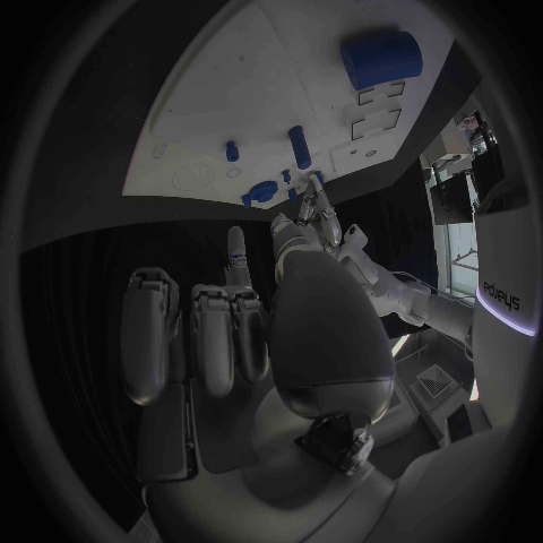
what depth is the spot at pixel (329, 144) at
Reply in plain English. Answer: In this image, the depth of the spot at pixel (329, 144) is roughly 19.9 centimeters.
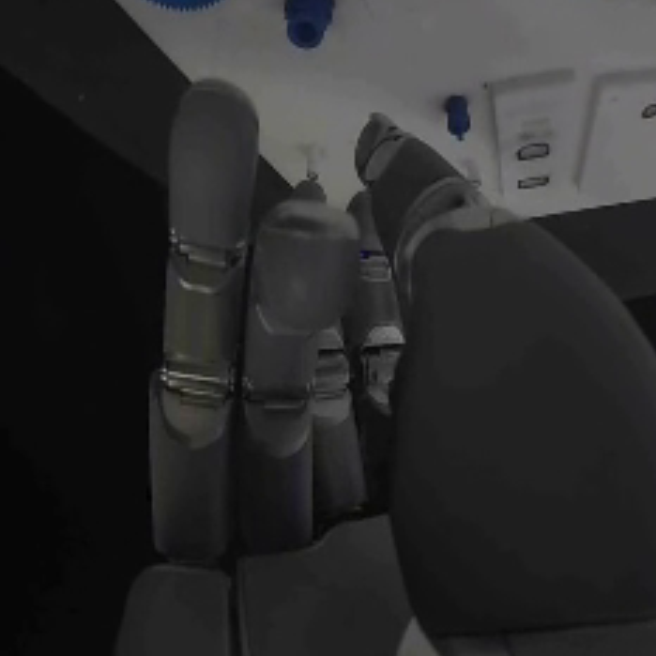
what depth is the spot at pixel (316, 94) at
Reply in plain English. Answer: In this image, the depth of the spot at pixel (316, 94) is roughly 20.5 centimeters.
